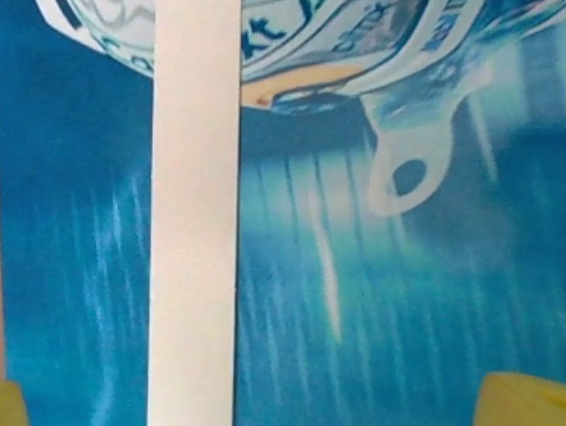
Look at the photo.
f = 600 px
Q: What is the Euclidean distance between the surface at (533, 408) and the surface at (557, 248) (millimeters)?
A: 45mm
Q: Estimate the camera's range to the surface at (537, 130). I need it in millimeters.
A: 117mm
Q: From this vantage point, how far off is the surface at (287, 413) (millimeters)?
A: 141mm
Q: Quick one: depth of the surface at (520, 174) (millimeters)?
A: 119mm
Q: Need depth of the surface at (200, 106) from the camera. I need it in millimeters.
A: 147mm
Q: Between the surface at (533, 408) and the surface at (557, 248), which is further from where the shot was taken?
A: The surface at (557, 248)
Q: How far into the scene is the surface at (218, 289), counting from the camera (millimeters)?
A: 147mm
